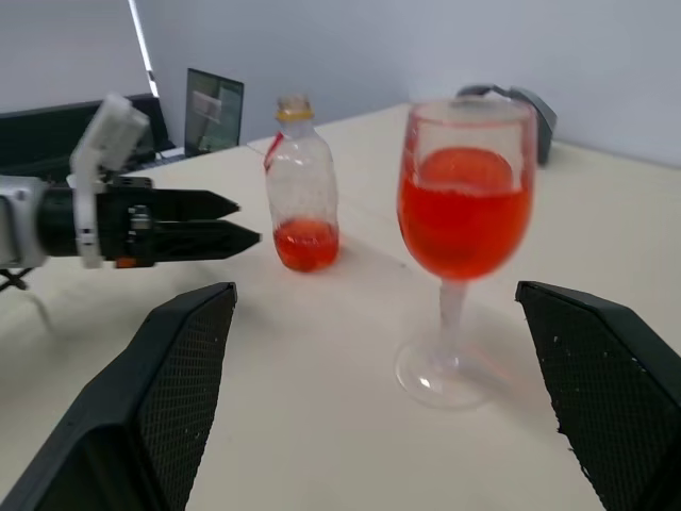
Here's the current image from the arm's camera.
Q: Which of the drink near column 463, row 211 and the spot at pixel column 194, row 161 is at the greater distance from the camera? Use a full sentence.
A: Of the drink near column 463, row 211 and the spot at pixel column 194, row 161, the one sitting further away is the spot at pixel column 194, row 161.
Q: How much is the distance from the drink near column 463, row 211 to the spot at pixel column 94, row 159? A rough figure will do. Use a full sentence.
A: The estimated distance from the spot at pixel column 94, row 159 to the drink near column 463, row 211 is 23 cm.
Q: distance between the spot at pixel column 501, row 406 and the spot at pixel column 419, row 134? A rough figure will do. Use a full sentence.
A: The spot at pixel column 419, row 134 lies at a distance from the spot at pixel column 501, row 406 of about 16 cm.
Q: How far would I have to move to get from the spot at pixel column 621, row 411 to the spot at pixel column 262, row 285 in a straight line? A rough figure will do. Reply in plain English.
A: Straight-line distance, the spot at pixel column 621, row 411 to the spot at pixel column 262, row 285: 31 cm.
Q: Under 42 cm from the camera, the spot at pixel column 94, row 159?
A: yes
